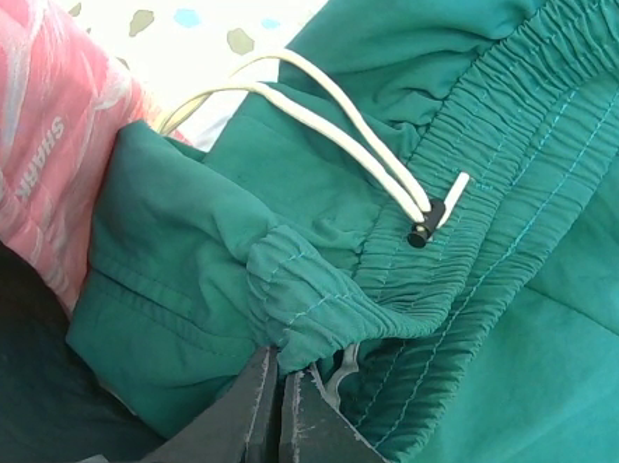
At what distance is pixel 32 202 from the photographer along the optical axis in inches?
7.05

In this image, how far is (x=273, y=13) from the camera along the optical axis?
0.326 m

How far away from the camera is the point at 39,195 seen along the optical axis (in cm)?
18.1

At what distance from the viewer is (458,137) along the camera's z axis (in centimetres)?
25.1

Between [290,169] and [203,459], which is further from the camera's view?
[290,169]

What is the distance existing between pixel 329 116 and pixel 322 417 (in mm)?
184

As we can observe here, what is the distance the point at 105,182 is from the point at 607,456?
0.236 m

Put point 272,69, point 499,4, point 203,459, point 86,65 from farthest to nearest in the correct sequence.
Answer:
point 272,69 → point 499,4 → point 86,65 → point 203,459

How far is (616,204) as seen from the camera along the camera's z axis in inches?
10.02

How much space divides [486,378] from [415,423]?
58 mm

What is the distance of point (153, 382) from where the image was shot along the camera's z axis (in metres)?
0.200

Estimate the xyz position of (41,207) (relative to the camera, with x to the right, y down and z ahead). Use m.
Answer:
(-0.090, -0.008, 0.183)

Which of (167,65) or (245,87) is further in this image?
(167,65)

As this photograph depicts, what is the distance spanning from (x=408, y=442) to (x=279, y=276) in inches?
3.13

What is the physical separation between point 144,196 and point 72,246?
3.6cm

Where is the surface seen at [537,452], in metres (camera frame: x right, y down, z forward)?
(0.095, 0.093, 0.220)

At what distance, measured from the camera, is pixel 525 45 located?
244 millimetres

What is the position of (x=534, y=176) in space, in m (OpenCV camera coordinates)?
(0.103, -0.025, 0.252)

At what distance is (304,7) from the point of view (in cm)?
32.9

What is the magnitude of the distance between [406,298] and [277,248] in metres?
0.069

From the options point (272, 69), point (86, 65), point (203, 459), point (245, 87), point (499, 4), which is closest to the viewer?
point (203, 459)

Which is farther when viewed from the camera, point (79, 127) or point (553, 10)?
point (553, 10)

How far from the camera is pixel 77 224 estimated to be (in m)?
0.208
